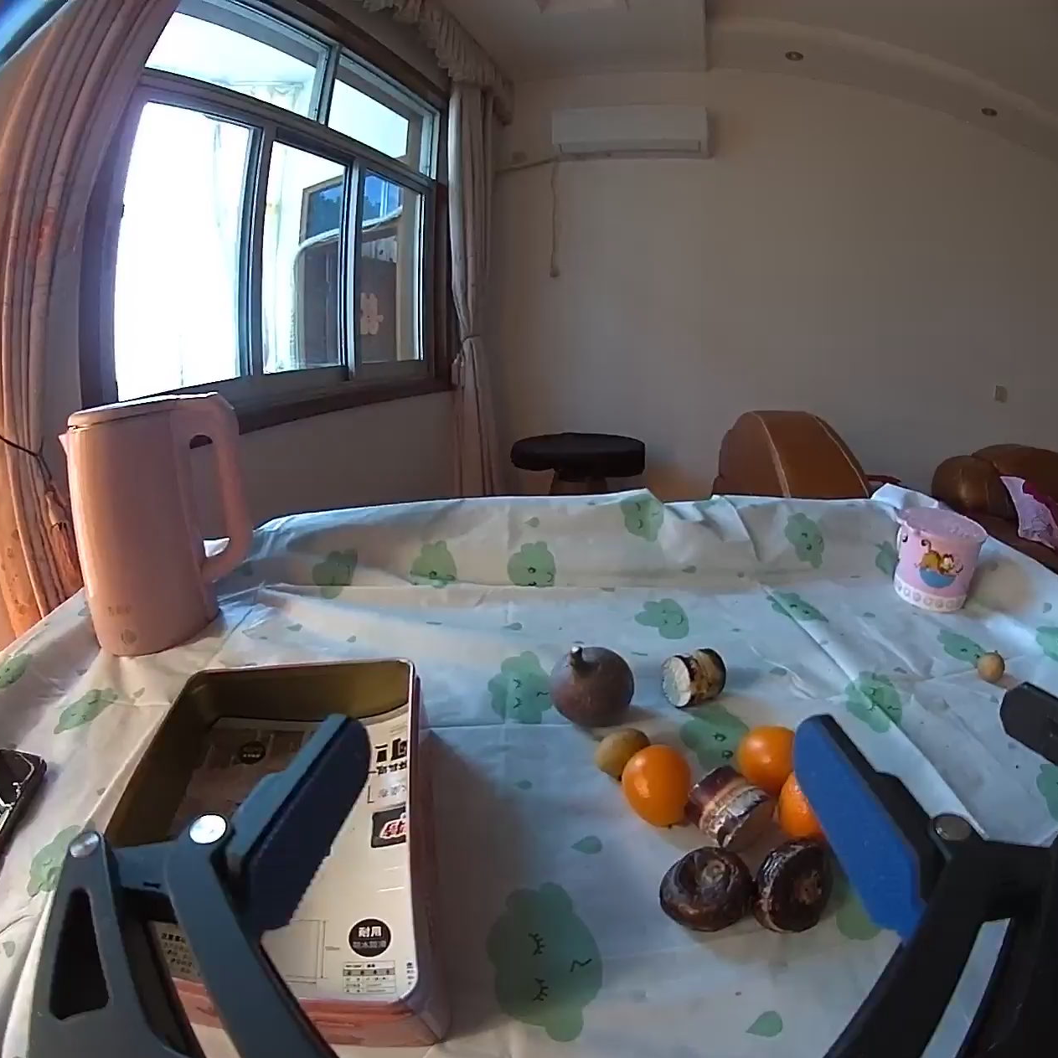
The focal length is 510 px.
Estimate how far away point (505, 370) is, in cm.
255.2
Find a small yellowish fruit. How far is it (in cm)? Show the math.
Location: (621, 748)
Opposite edges: (601, 771), (636, 729)
Size in the image = sqrt((636 - 601)^2 + (771 - 729)^2) = 55 px
True size: about 2.8 cm
Distance from the camera = focal length * true size / size in the image = 510 * 2.8 / 55 = 26.0 cm
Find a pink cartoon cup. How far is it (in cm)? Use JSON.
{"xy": [939, 556], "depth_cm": 40.6}
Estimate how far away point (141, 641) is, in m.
0.322
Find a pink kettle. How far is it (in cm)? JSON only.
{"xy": [151, 528], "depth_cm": 32.0}
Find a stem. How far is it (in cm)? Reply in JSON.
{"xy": [576, 655], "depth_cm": 27.3}
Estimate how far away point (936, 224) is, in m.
1.733
